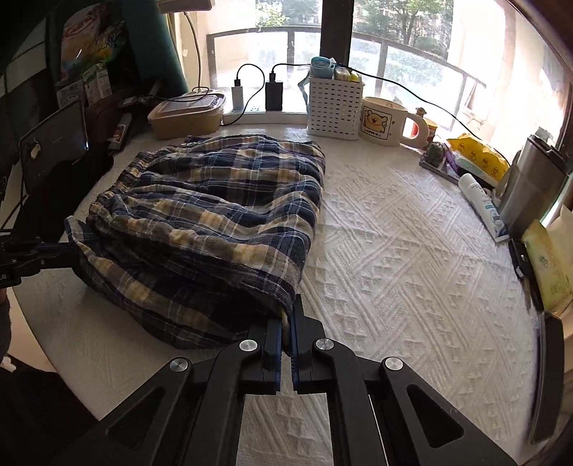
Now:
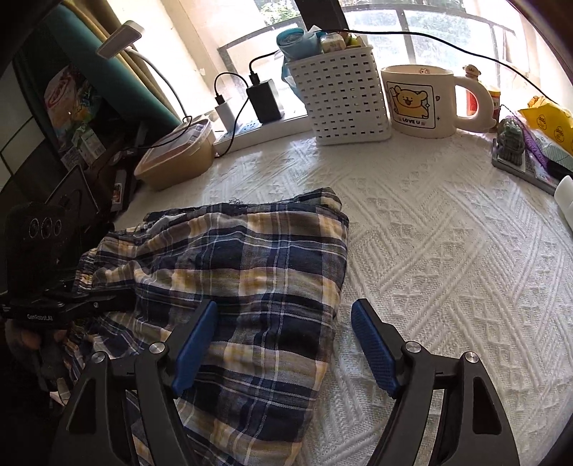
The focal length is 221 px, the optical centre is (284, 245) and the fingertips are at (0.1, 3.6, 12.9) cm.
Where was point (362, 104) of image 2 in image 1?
[346, 115]
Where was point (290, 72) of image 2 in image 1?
[309, 83]
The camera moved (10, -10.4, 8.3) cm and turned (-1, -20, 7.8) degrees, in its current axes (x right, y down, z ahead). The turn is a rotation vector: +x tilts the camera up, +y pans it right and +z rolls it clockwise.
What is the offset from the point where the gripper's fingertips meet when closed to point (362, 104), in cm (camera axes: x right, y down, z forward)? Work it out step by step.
Match in image 1: (346, 115)
Lens distortion: noticeable, but triangulation still works here
Without the rotation = (346, 115) rotated by (1, 20, -7.8) degrees = (420, 73)
Parallax in x = 420 − 362 = 58 px
Pixels from centre = 420 − 284 = 136 px
Depth = (focal length × move right − pixels from centre × move ahead) ÷ parallax = (221 × 10 − 136 × 8.3) ÷ 58 = (2210 − 1128.8) ÷ 58 = 1081.2 ÷ 58 = 18.6 cm
Right of the camera ≈ 8.2 cm
Down from the camera ≈ -14.7 cm
From the fingertips = (right, down, depth) − fingertips = (8.2, -14.7, 18.6) − (0.1, 3.6, 12.9) = (8.1, -18.3, 5.7) cm
Between the fingers? no
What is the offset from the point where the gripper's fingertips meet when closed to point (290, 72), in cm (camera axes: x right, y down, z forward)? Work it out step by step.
Match in image 1: (309, 83)
Lens distortion: noticeable, but triangulation still works here
Without the rotation = (309, 83) rotated by (1, 20, -7.8) degrees = (368, 54)
Parallax in x = 368 − 290 = 78 px
Pixels from centre = 368 − 284 = 84 px
Depth = (focal length × move right − pixels from centre × move ahead) ÷ parallax = (221 × 10 − 84 × 8.3) ÷ 78 = (2210 − 697.2) ÷ 78 = 1512.8 ÷ 78 = 19.4 cm
Right of the camera ≈ 0.7 cm
Down from the camera ≈ -19.7 cm
From the fingertips = (right, down, depth) − fingertips = (0.7, -19.7, 19.4) − (0.1, 3.6, 12.9) = (0.6, -23.3, 6.5) cm
Between the fingers? no
